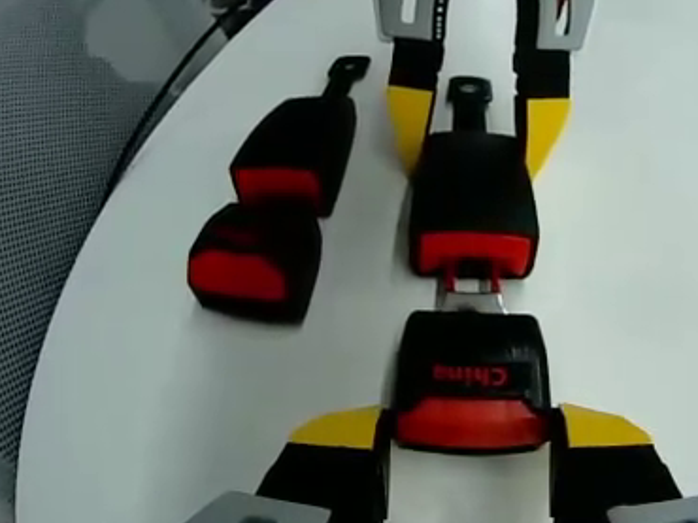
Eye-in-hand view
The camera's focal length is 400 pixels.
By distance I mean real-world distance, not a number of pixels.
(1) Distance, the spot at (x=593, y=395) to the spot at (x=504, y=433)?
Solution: About 5.4 centimeters
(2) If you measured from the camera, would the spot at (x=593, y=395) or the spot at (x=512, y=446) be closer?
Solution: The spot at (x=512, y=446)
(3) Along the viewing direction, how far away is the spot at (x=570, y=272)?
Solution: About 15.6 centimeters
